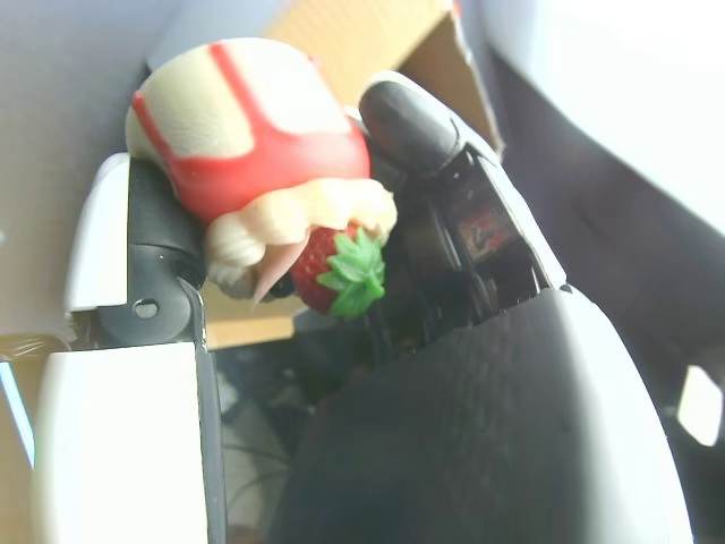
(1) How far is the spot at (97, 40) from where the picture was taken, in millimeters? Just the number.
Solution: 228
(2) Which one's nearer, the spot at (104, 62) or the spot at (14, 236)?
Solution: spot at (104, 62)
(3) Let me know the depth of the spot at (111, 146). I need it in millimeters. Just the number.
Solution: 284
(4) Is the spot at (74, 159) less than 500mm out from the lens? Write 1 for yes and 0 for no.
Solution: 1
(5) I'm wondering how far the spot at (111, 146) is from the spot at (110, 71). I need it in millimeters. Just the number.
Solution: 58
(6) How far away does the spot at (110, 71) sit from the point where this was shot, in millimeters? Just the number.
Solution: 246
